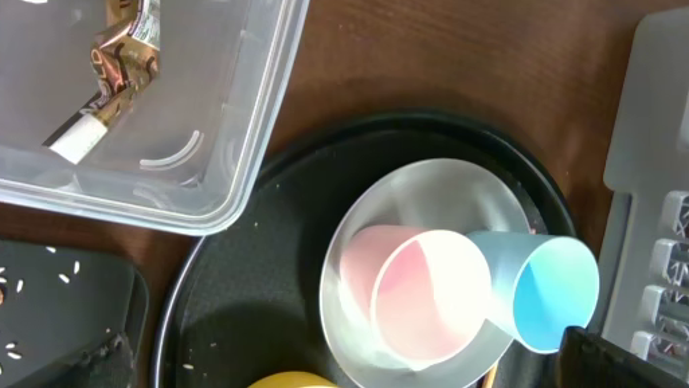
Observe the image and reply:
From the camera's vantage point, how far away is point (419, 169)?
12.79 inches

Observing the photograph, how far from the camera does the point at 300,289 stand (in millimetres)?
308

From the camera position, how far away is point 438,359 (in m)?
0.249

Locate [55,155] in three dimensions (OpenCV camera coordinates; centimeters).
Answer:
(-16.3, -2.2, 24.6)

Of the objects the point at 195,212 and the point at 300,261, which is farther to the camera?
the point at 300,261

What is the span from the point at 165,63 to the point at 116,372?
21.7 centimetres

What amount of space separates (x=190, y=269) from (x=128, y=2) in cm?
15.4

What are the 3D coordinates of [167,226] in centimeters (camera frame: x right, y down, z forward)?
(-7.4, 1.3, 18.2)

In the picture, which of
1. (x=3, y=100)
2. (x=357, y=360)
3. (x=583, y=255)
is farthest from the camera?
(x=357, y=360)

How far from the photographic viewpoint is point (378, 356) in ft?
1.091

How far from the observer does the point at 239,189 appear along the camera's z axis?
188 millimetres

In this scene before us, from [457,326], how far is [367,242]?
76 mm

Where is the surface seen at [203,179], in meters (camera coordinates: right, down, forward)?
(-0.089, -0.009, 0.275)

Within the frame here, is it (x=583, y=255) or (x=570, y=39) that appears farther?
(x=570, y=39)

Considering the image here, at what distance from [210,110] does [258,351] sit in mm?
165

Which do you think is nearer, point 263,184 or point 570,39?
point 263,184

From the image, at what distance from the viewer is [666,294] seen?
0.352 meters

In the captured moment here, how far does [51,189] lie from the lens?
0.168 metres

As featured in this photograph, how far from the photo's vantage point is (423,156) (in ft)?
1.101

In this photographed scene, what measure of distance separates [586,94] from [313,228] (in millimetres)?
285

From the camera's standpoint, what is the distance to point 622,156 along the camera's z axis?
1.314 feet

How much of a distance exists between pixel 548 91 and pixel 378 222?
19.9cm

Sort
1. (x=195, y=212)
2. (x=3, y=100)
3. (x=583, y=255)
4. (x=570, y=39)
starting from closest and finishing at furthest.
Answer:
(x=195, y=212)
(x=3, y=100)
(x=583, y=255)
(x=570, y=39)
